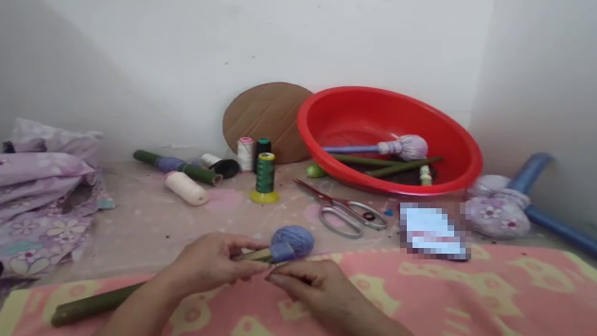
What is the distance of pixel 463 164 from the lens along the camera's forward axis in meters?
0.711

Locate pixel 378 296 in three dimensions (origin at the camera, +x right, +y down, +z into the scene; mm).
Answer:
(90, 199, 412)

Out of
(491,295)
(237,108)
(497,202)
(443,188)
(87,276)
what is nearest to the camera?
(87,276)

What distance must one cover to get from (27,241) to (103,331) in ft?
0.856

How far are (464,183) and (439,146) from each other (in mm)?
159

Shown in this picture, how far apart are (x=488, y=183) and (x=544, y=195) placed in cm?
11.2

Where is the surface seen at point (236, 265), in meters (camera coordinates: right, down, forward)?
(-0.068, 0.132, 0.327)

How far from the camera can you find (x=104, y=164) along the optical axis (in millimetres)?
708

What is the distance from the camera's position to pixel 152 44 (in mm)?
619

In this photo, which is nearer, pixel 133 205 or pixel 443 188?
pixel 133 205

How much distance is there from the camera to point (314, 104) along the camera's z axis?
0.653 metres

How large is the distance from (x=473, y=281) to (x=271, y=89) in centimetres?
57.5

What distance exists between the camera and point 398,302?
0.409m

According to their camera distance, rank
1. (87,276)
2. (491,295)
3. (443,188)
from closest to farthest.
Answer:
1. (87,276)
2. (491,295)
3. (443,188)

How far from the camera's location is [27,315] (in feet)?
1.027

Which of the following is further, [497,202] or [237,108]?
[237,108]

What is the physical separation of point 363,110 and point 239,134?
30.7 centimetres

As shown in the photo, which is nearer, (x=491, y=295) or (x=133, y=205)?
(x=491, y=295)

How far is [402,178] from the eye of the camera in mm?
717

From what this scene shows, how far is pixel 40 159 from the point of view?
0.447 m

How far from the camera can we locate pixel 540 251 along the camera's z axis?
539 mm

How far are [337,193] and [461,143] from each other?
0.315 meters

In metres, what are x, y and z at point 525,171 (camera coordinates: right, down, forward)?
(0.414, 0.000, 0.641)
